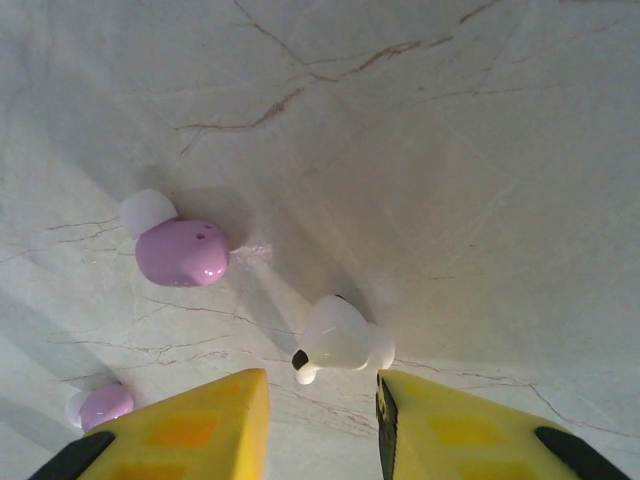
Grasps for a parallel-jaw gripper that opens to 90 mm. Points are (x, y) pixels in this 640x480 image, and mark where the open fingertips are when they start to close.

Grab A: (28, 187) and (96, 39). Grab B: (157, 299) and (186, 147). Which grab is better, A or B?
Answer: B

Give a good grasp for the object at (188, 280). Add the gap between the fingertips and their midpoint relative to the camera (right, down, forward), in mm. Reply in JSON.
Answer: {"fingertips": [[175, 319], [190, 121]], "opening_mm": 56, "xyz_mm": [-32, -1, 94]}

